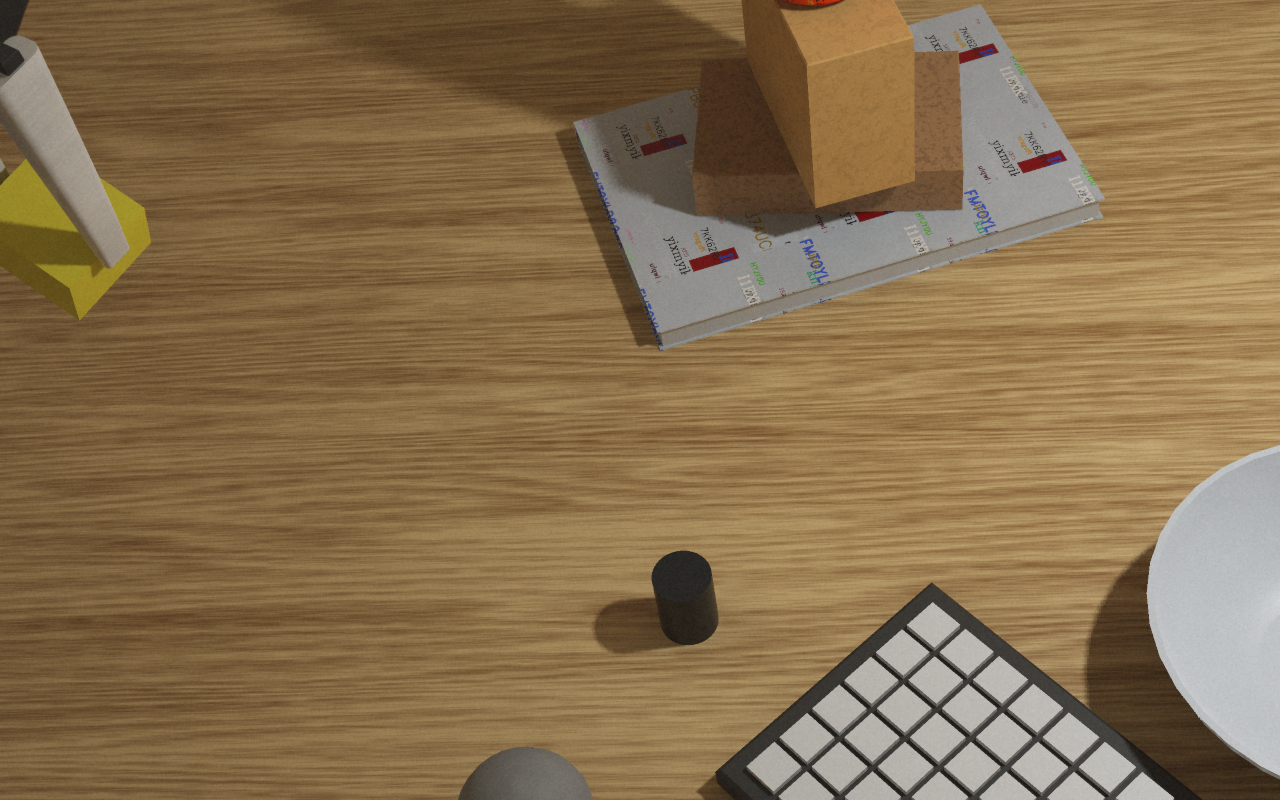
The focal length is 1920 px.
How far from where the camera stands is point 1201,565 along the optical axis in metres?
0.816

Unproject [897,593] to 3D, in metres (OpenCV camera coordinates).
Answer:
(0.115, 0.086, 0.854)

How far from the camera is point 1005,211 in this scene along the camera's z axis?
3.176ft

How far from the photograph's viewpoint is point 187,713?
0.859 meters

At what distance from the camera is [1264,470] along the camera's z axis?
82.0 centimetres

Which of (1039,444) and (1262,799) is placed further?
(1039,444)

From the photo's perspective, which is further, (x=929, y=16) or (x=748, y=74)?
(x=929, y=16)

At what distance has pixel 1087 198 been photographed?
0.967m

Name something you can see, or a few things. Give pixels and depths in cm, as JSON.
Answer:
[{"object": "box", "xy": [837, 91], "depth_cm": 88.7}, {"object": "block", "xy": [58, 244], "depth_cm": 76.4}]

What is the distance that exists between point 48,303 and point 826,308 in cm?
41.5

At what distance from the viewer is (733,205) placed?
982 mm

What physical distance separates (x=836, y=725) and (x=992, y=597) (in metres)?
0.101

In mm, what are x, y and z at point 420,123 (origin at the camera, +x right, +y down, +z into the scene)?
(-123, -155, 1079)

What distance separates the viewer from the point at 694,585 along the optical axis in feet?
2.711

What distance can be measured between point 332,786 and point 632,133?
39.4cm

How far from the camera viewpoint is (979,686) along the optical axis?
804mm

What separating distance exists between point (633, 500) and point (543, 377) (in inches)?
3.56

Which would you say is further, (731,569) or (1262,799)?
(731,569)
